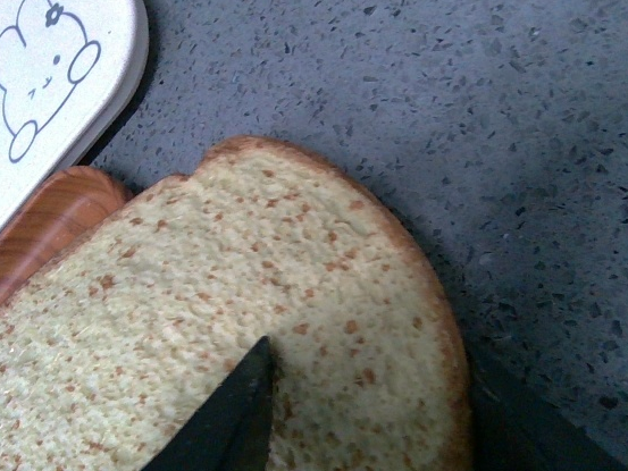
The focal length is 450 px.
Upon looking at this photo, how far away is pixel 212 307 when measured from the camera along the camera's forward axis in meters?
0.105

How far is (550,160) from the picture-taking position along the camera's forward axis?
0.103 meters

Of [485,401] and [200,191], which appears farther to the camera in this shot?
[200,191]

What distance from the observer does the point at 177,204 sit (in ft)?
0.374

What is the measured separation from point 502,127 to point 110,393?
0.117m

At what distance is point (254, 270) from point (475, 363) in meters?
0.051

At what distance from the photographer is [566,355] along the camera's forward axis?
0.095 meters

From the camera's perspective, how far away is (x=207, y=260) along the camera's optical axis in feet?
0.354

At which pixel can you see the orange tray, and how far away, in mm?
(34, 226), 177 mm

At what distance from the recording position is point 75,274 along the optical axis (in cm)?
12.2

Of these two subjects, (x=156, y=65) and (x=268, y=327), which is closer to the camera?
(x=268, y=327)

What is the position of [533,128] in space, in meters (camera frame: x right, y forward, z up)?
(0.051, 0.106, 0.025)

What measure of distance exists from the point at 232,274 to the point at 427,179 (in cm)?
5.4

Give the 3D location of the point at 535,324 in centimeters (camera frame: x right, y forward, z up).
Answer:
(4.9, 9.9, -2.0)

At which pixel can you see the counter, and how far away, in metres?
(465, 108), 0.114 metres

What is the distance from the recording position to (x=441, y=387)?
0.288 feet

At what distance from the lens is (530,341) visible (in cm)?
9.9

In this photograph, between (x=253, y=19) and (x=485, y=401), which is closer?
(x=485, y=401)

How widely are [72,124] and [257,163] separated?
11.6cm
